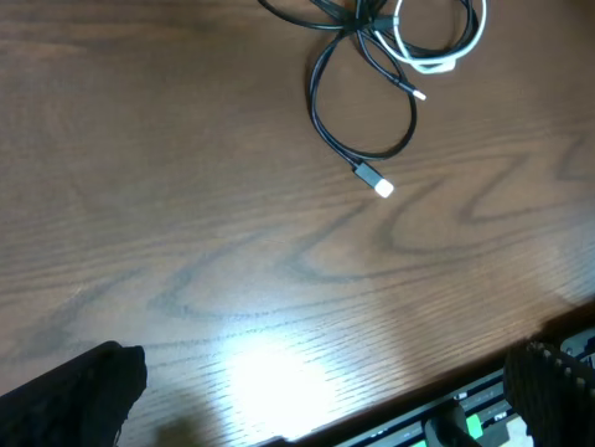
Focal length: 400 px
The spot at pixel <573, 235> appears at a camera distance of 45 centimeters.
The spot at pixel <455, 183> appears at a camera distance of 41 centimeters.
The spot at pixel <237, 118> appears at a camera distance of 36 centimeters.
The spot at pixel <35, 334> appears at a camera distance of 33 centimeters.
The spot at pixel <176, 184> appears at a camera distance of 35 centimeters.
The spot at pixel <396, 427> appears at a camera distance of 38 centimeters.
